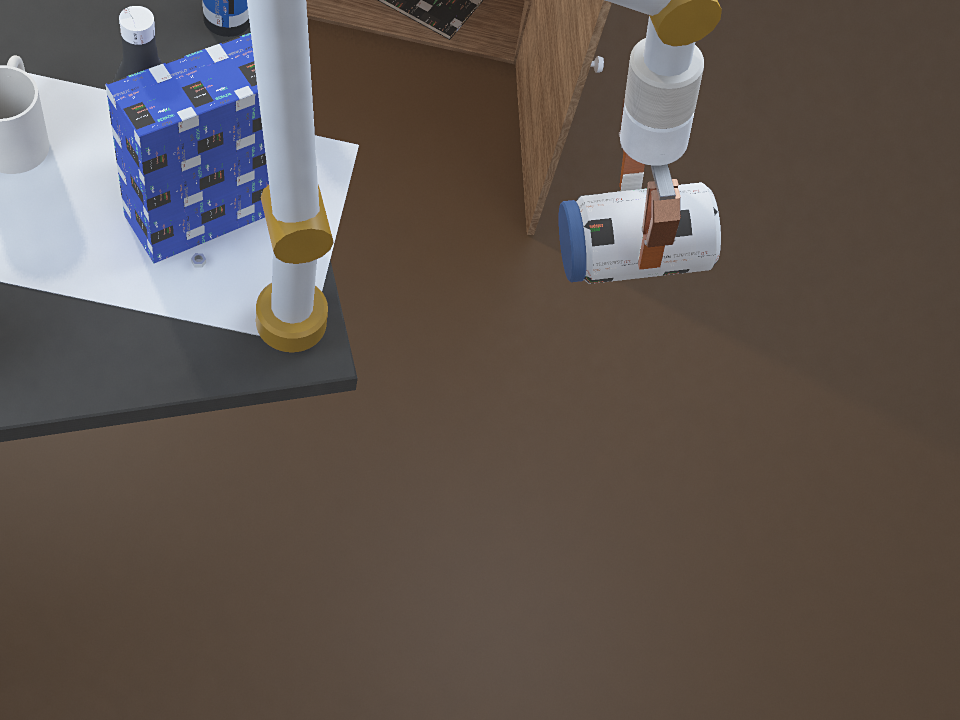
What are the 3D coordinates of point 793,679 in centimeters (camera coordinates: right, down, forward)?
(52.9, 53.9, 217.0)

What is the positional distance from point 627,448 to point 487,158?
68.2 cm

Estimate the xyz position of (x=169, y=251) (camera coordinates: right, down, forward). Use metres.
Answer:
(-0.310, -0.108, 1.286)

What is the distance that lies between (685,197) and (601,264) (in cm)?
10.7

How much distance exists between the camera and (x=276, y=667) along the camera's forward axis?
204.5 cm

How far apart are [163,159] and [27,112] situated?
191mm

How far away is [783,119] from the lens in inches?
109.91

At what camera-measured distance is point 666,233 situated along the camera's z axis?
1.185 metres

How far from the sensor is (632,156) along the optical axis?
1165 millimetres

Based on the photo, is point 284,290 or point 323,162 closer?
point 284,290

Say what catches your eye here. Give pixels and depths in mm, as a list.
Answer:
- mug [24,128]: 1267 mm

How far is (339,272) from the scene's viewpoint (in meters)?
2.424

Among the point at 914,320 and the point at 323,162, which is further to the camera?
the point at 914,320

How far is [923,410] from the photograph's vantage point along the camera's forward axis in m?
2.477

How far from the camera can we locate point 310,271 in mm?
1173

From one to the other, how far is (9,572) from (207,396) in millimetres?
1006

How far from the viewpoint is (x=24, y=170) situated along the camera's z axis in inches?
51.80

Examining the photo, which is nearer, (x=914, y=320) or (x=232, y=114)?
(x=232, y=114)
